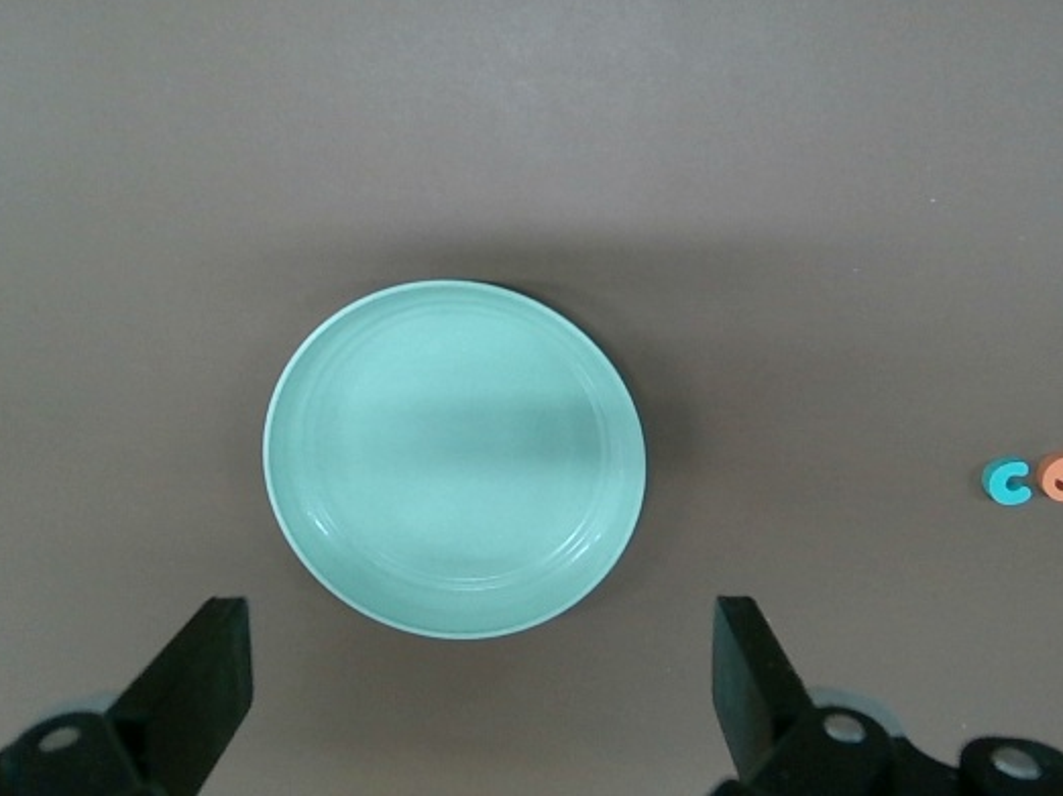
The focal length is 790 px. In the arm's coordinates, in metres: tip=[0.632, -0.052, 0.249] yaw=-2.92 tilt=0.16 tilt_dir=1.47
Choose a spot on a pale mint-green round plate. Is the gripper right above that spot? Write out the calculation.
Pale mint-green round plate: pixel (457, 448)
Going straight down, the gripper lands at: (538, 325)
Error right in the picture ~ -0.046 m
Error up in the picture ~ -0.071 m
Picture right, in the arm's axes = (cos(yaw), sin(yaw)) = (cos(-2.92), sin(-2.92)) = (-0.976, -0.220)
Picture up, in the arm's axes = (-sin(yaw), cos(yaw)) = (0.220, -0.976)
Move = error right * picture right + error up * picture up = -0.046 * (-0.976, -0.220) + (-0.071) * (0.220, -0.976) = (0.029, 0.079) m
Target = tip + move = (0.632, -0.052) + (0.029, 0.079) = (0.661, 0.027) m
Length of the move = sqrt(0.029**2 + 0.079**2) = 0.084 m
Lined up (within 0.02 m)? 0.084 >= 0.02, so no
